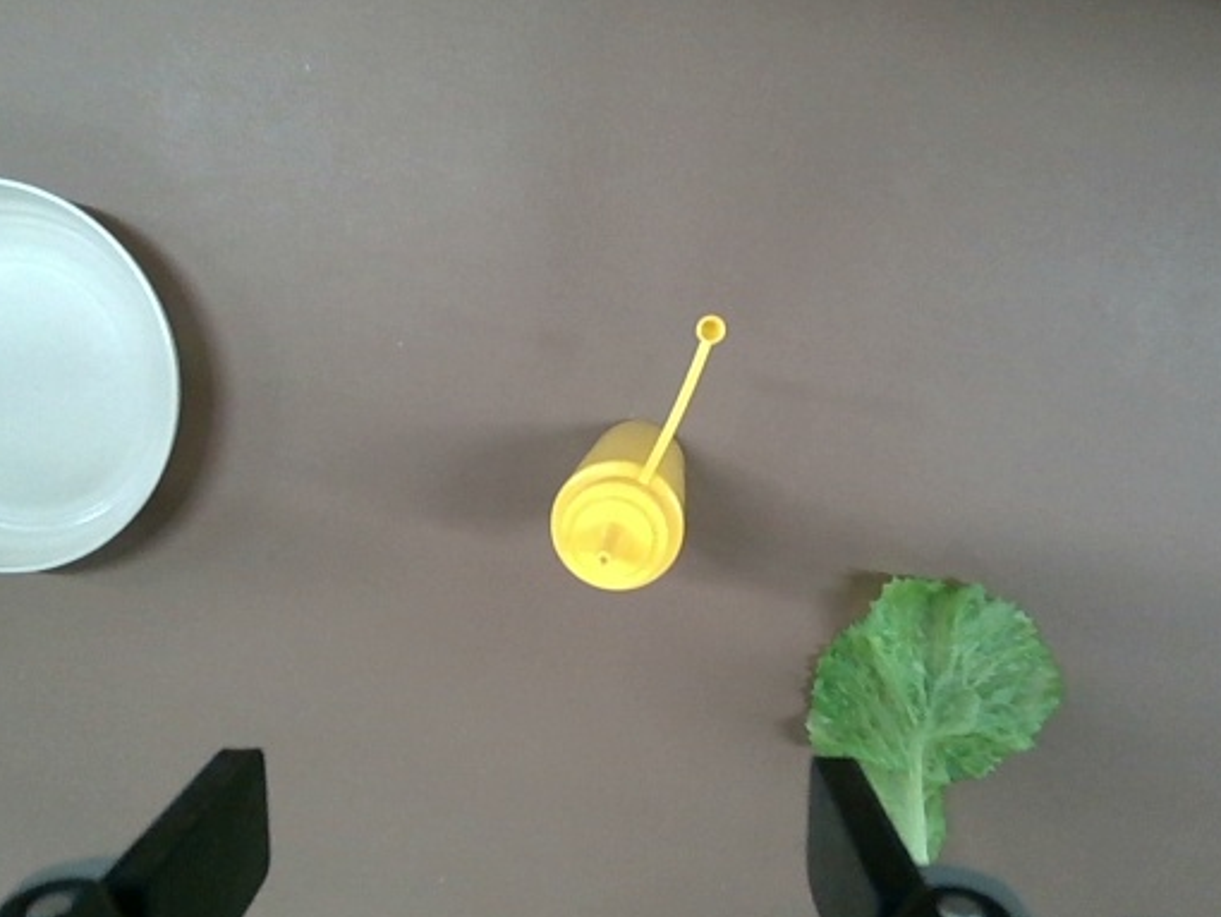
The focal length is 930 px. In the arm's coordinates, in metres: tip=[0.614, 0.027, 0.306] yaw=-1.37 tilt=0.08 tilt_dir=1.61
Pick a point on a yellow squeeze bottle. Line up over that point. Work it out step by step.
Yellow squeeze bottle: pixel (618, 513)
Spot straight below the gripper: (606, 567)
Error right in the image ~ 0.005 m
Error up in the image ~ 0.019 m
Image right, in the arm's axes = (cos(yaw), sin(yaw)) = (cos(-1.37), sin(-1.37)) = (0.199, -0.980)
Image up, in the arm's axes = (-sin(yaw), cos(yaw)) = (0.980, 0.199)
Move = error right * image right + error up * image up = 0.005 * (0.199, -0.980) + 0.019 * (0.980, 0.199) = (0.020, -0.001) m
Goal = tip + move = (0.614, 0.027) + (0.020, -0.001) = (0.634, 0.026) m
Distance to move = sqrt(0.020**2 + (-0.001)**2) = 0.02002 m
Already lined up (within 0.02 m)? 0.02002 >= 0.02, so no
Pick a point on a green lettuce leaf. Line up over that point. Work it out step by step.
Green lettuce leaf: pixel (939, 685)
Spot straight below the gripper: (606, 567)
Error right in the image ~ 0.153 m
Error up in the image ~ -0.092 m
Image right, in the arm's axes = (cos(yaw), sin(yaw)) = (cos(-1.37), sin(-1.37)) = (0.199, -0.980)
Image up, in the arm's axes = (-sin(yaw), cos(yaw)) = (0.980, 0.199)
Move = error right * image right + error up * image up = 0.153 * (0.199, -0.980) + (-0.092) * (0.980, 0.199) = (-0.060, -0.168) m
Goal = tip + move = (0.614, 0.027) + (-0.060, -0.168) = (0.554, -0.141) m
Distance to move = sqrt((-0.060)**2 + (-0.168)**2) = 0.178 m
Already lined up (within 0.02 m)? 0.178 >= 0.02, so no
